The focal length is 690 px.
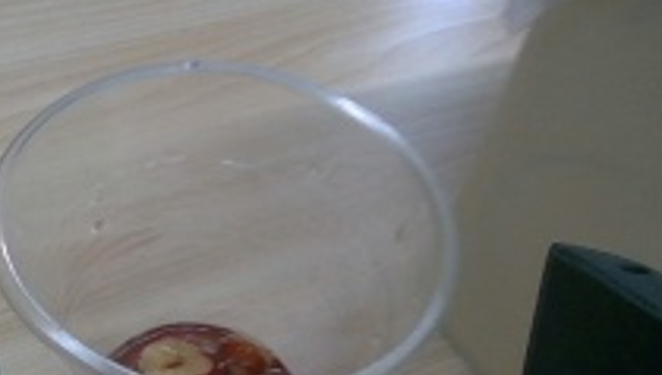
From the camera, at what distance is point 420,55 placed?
32.2 cm

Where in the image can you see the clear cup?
(219, 297)

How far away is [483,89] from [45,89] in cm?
18.1

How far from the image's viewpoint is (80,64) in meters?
0.27

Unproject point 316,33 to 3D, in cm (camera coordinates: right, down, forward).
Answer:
(-0.8, -6.9, 31.9)

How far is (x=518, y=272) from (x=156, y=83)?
0.341ft

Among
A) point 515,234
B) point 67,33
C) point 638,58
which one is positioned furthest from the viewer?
point 67,33

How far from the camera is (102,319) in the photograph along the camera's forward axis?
0.534ft

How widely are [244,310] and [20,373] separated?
0.209 ft

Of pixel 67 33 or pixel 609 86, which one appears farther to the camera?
pixel 67 33

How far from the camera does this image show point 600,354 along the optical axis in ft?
0.30

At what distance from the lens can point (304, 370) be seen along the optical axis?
0.559 ft

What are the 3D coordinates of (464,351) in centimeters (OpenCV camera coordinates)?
(3.8, 4.8, 20.5)

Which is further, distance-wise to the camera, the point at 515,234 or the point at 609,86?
the point at 515,234

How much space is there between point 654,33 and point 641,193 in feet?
0.10

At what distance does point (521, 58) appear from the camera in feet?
0.55

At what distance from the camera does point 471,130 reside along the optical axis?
289 millimetres

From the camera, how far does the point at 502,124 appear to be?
0.17 m
